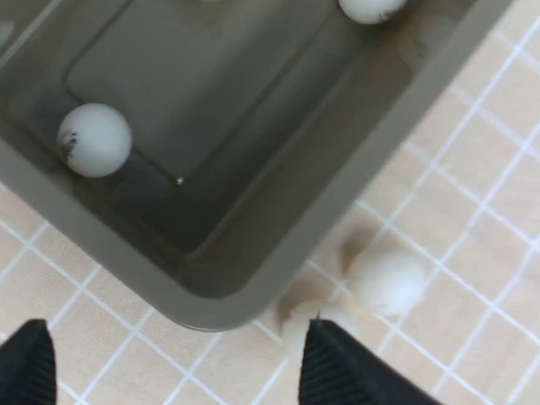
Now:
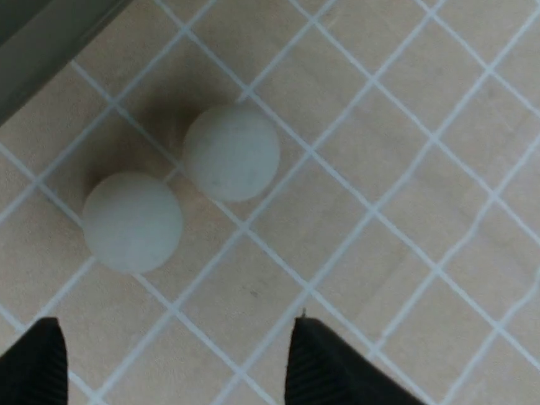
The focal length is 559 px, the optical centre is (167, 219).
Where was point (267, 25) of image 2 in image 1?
[397, 171]
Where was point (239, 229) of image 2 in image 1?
[392, 330]
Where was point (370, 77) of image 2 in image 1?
[480, 203]
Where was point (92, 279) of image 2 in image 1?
[289, 374]
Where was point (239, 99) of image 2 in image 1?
[382, 231]
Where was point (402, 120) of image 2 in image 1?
[509, 234]
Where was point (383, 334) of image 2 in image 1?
[508, 401]
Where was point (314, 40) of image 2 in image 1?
[435, 180]
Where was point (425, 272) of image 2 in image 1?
[537, 351]
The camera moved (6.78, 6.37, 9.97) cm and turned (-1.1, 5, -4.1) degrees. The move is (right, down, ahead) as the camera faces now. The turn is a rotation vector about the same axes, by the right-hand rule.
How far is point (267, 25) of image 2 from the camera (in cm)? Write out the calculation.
In image 1: (397, 171)
Lens distortion: small
Without the rotation = (397, 171) rotated by (1.1, -5, 4.1) degrees = (345, 176)
Parallax in y = 176 - 25 = 151 px
Pixels from centre = 176 - 219 = -43 px
Depth = (focal length * move down - pixels from centre * move ahead) / parallax = (559 * 6.37 - (-43) * 9.97) / 151 = (3560.83 - (-428.71)) / 151 = 3989.54 / 151 = 26.4 cm
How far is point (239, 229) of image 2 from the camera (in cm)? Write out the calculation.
In image 1: (392, 330)
Lens distortion: small
Without the rotation = (392, 330) rotated by (1.1, -5, 4.1) degrees = (329, 329)
Parallax in y = 329 - 229 = 100 px
Pixels from centre = 329 - 219 = 110 px
Depth = (focal length * move down - pixels from centre * move ahead) / parallax = (559 * 6.37 - 110 * 9.97) / 100 = (3560.83 - 1096.7) / 100 = 2464.13 / 100 = 24.6 cm
